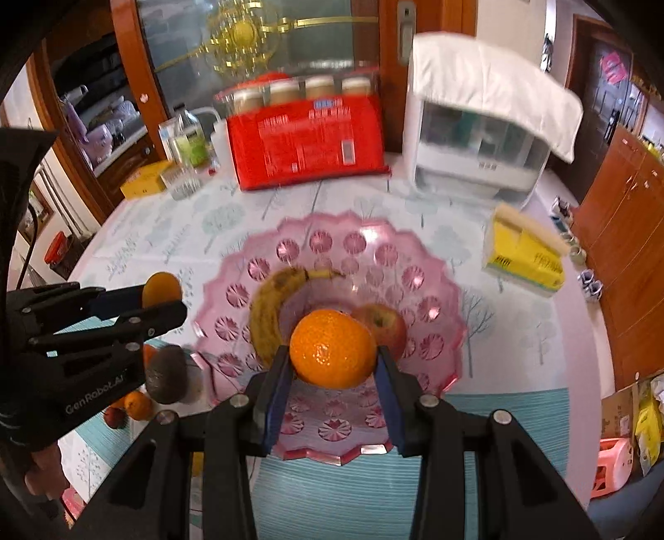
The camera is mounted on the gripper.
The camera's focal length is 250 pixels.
> After swapping the positions of the banana at (268, 300) and the apple at (384, 321) in an editor, which side of the apple at (384, 321) is the banana at (268, 300) on, left or right?
a. right
b. left
a
> If you tore the picture into two strips with a vertical tear separating the apple at (384, 321) from the banana at (268, 300), which strip would the apple at (384, 321) be on, the left or right strip?
a. left
b. right
b
> Scanning the photo from top to bottom, which of the white appliance at (452, 104) or the banana at (268, 300) would you reach last?
a. the banana
b. the white appliance
a
> If someone said the bigger orange at (333, 349) is to the right of the white appliance at (452, 104) in this photo, would they be right?
a. no
b. yes
a
> Suppose the bigger orange at (333, 349) and the white appliance at (452, 104) swapped positions. From the camera's view, which side of the bigger orange at (333, 349) would the white appliance at (452, 104) sit on, left or right?
a. left
b. right
a
